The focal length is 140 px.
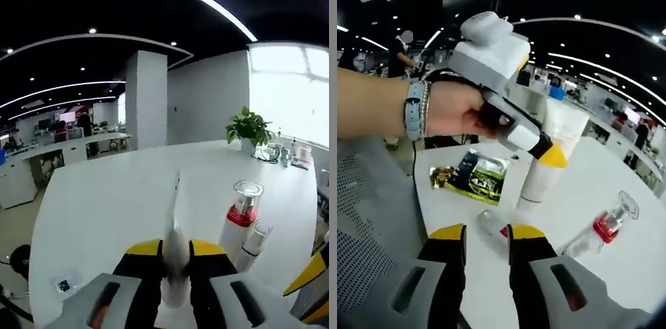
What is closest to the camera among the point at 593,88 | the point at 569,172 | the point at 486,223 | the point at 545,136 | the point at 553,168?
the point at 545,136

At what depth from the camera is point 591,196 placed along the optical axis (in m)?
0.379

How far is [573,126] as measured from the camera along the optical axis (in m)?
0.156

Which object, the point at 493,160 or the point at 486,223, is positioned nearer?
the point at 486,223

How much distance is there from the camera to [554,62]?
13.334ft

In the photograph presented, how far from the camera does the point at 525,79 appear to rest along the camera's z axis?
3.125 m

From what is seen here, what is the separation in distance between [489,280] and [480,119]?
222 millimetres

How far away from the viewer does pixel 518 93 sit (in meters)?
3.288

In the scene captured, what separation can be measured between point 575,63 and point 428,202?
5744 millimetres

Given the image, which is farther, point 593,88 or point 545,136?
point 593,88

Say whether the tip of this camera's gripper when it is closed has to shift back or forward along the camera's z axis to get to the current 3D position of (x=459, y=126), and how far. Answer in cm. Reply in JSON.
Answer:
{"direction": "forward", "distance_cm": 3.3}

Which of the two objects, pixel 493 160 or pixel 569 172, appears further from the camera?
pixel 569 172

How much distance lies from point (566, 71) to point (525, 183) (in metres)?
5.633

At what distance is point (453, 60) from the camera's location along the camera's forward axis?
10.3 centimetres

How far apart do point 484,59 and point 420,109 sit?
0.252 feet

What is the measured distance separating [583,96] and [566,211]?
5353 millimetres

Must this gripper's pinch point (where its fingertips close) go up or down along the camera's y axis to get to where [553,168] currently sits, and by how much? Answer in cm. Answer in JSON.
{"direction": "up", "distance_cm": 4.7}

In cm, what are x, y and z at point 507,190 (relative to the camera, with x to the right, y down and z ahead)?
(1.4, 5.9, 32.2)

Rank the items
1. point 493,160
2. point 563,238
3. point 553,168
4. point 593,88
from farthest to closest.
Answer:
point 593,88 > point 493,160 > point 563,238 > point 553,168

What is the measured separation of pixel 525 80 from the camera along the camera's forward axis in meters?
3.140

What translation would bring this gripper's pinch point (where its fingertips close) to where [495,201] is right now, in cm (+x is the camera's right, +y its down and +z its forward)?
(-1.0, 2.1, 15.8)

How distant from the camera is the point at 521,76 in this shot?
10.339 feet

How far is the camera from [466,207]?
260 millimetres

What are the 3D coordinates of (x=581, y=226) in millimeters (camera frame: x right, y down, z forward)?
(190, 144, 280)

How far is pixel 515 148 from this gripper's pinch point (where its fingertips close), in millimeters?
79

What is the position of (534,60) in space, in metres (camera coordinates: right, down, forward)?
(1.344, -3.827, 4.279)

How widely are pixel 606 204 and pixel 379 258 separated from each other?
1.805 feet
